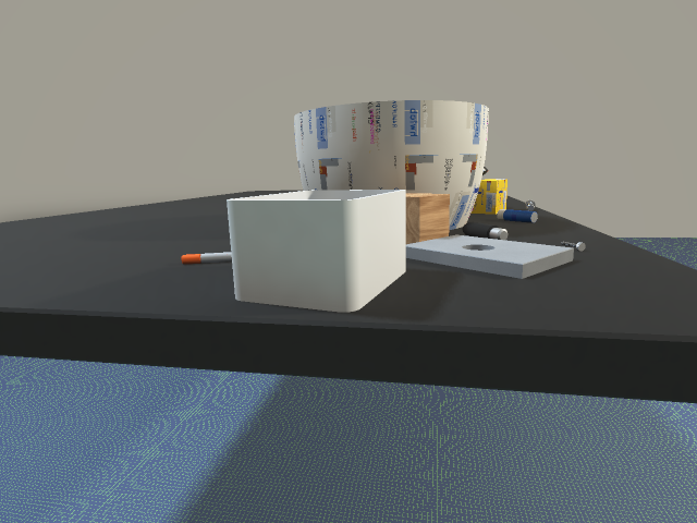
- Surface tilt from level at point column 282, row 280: 90°
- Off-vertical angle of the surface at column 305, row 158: 5°
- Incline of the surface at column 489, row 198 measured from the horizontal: 90°
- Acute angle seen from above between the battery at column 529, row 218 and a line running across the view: 57°
